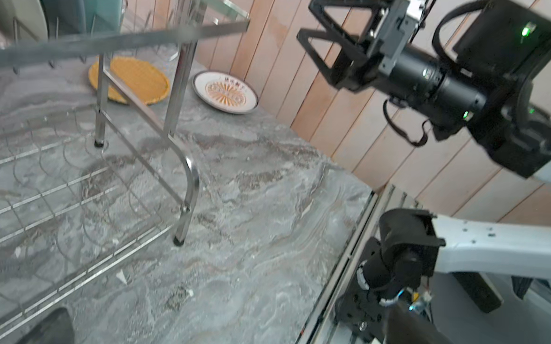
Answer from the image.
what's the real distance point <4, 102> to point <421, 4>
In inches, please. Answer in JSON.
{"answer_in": 26.1}

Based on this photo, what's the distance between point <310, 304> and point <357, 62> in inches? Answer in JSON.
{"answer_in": 13.5}

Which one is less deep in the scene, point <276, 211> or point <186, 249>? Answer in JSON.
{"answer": "point <186, 249>"}

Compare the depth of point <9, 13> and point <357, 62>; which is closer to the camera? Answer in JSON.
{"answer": "point <9, 13>"}

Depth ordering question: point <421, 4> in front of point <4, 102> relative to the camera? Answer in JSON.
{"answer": true}

